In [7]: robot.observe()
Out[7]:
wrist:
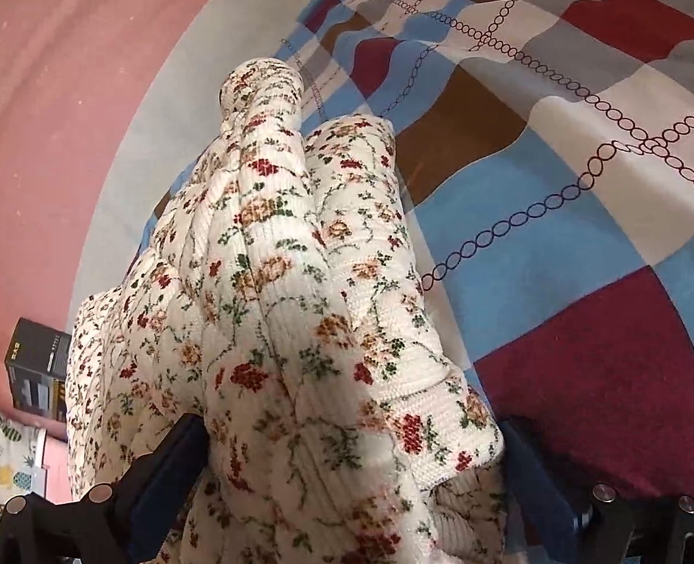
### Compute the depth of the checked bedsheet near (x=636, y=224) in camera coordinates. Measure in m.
Around 0.083 meters.

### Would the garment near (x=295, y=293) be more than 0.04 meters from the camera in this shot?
Yes

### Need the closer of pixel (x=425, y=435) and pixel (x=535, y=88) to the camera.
It looks like pixel (x=425, y=435) is nearer.

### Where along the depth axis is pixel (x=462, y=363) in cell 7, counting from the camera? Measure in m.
Roughly 0.117 meters.

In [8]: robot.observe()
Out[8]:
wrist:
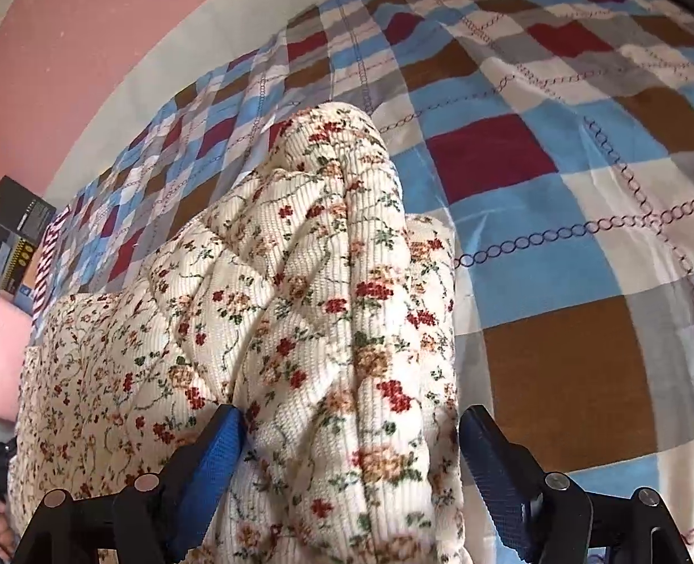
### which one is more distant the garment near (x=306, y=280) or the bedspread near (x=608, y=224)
The bedspread is further.

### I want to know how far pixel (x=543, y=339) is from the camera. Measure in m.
It's about 0.136 meters away.

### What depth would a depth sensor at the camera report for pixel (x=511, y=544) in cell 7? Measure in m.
It's about 0.075 meters away.

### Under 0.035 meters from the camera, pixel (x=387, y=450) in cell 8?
No

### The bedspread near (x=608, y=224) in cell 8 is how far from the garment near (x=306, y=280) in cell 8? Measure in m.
Around 0.153 meters, point to point.

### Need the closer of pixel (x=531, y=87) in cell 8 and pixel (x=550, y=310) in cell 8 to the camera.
Pixel (x=550, y=310) in cell 8 is closer.

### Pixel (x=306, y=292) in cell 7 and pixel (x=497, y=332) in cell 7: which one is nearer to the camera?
Pixel (x=306, y=292) in cell 7 is in front.

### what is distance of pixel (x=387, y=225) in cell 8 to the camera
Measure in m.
0.115 meters from the camera.

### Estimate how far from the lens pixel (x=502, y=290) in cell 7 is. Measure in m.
I'd estimate 0.116 meters.

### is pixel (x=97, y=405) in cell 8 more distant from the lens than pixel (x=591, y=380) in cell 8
Yes

